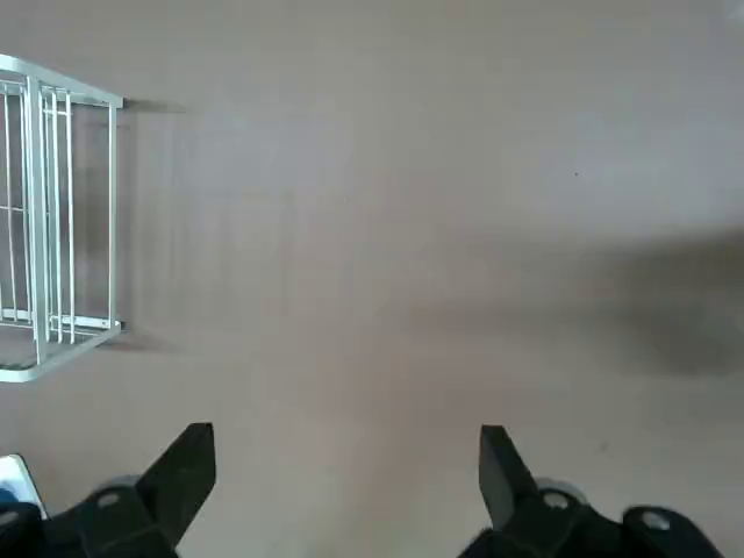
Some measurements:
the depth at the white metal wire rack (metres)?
0.596 meters.
